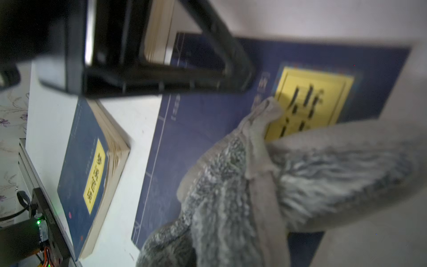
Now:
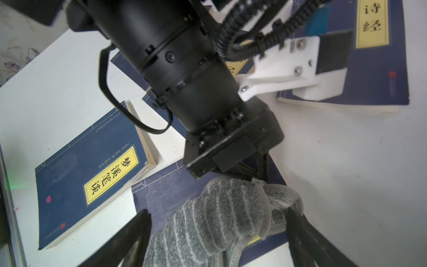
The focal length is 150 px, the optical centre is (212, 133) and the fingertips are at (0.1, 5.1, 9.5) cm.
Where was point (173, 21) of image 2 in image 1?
out of view
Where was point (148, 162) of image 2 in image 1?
[113, 151]
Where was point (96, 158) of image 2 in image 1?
[82, 165]
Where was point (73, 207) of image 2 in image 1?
[83, 219]
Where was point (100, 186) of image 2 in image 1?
[92, 193]
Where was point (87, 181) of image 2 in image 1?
[83, 191]
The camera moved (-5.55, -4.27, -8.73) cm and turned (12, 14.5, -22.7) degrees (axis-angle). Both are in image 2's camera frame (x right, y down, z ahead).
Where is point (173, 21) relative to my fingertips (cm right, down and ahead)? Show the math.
Same point in image 1: out of view, so can't triangulate
Depth: about 9.6 cm
Right of the camera: about -2.5 cm
Down from the camera: about -6.6 cm
Offset = (right, down, depth) - fingertips = (-2.5, -6.6, 9.6) - (0.1, 5.1, 9.5) = (-2.6, -11.7, 0.1) cm
Between the fingers? no
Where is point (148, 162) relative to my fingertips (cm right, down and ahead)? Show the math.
Same point in image 1: (113, 151)
Lens distortion: small
Corrected for the turn = (113, 151) rotated by (-12, -14.5, 22.7) degrees = (37, 132)
Shift in x = 37 - 148 = -111 px
Pixels from centre = 37 - 212 = -175 px
Depth = (focal length * move right - pixels from centre * move ahead) / shift = (150 * (-5.55) - (-175) * (-8.73)) / (-111) = (-832.5 - 1527.75) / (-111) = -2360.25 / (-111) = 21.3 cm
Right of the camera: about -9.0 cm
Down from the camera: about 3.9 cm
Offset = (right, down, depth) - fingertips = (-9.0, 3.9, 21.3) - (0.1, 5.1, 9.5) = (-9.1, -1.2, 11.8) cm
Between the fingers? no
